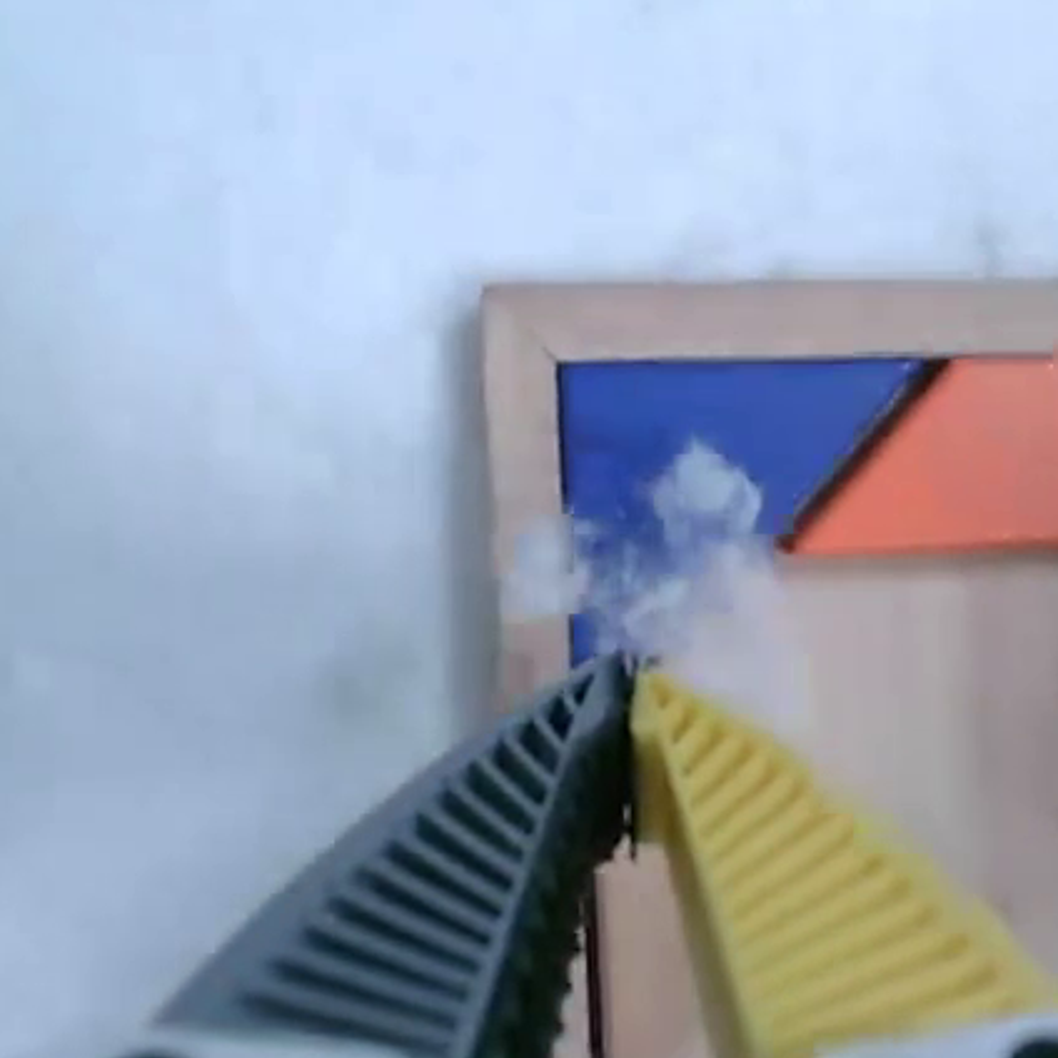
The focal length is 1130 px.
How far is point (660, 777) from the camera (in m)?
0.11
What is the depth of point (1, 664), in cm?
13.4
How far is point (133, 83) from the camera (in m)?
0.14
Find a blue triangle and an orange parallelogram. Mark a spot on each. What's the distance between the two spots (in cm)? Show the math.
Blue triangle: at (719, 405), depth ≈ 14.0 cm
Orange parallelogram: at (1031, 452), depth ≈ 14.5 cm
Difference across the image ≈ 4.0 cm
Depth difference = 14.5 - 14.0 = 0.5 cm
Total distance = sqrt(difference across the image^2 + depth difference^2) = sqrt(4.0^2 + 0.5^2) = 4.0 cm
